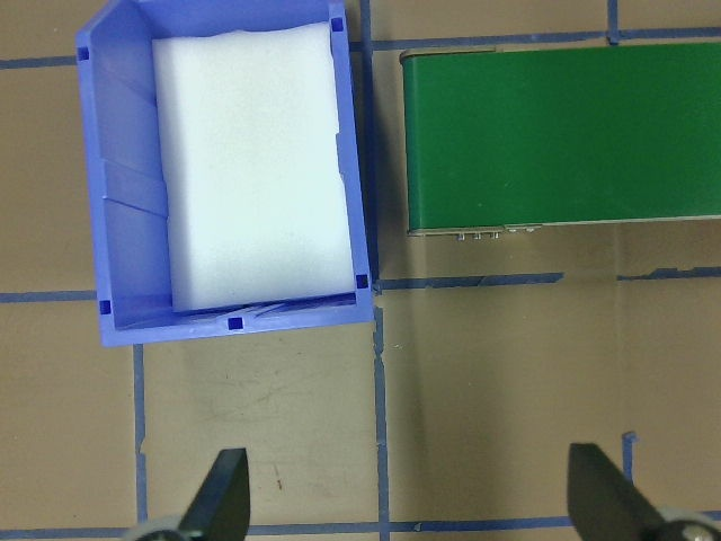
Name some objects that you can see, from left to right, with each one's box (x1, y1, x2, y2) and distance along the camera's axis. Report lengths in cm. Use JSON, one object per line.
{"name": "blue plastic bin", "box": [77, 0, 373, 346], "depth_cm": 41.7}
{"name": "white foam sheet", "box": [153, 24, 355, 311], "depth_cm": 48.6}
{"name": "green box", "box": [401, 43, 721, 234], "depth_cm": 43.7}

